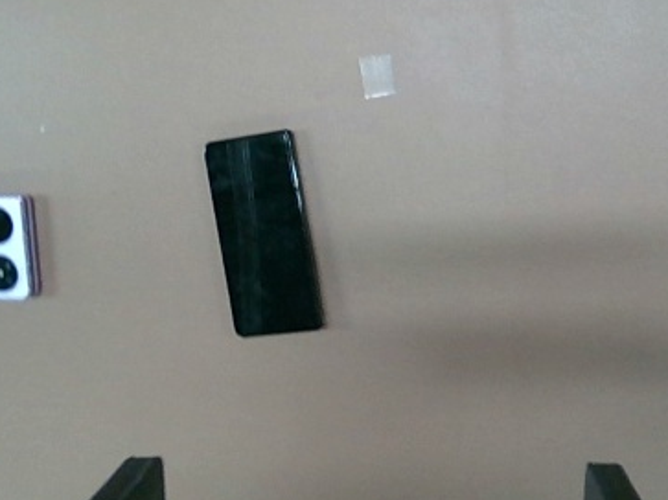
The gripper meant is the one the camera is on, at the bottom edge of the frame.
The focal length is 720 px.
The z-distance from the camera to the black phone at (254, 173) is 0.54 metres.
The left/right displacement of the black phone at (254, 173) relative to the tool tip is 0.12 metres to the left.
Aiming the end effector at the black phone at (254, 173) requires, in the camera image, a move up.
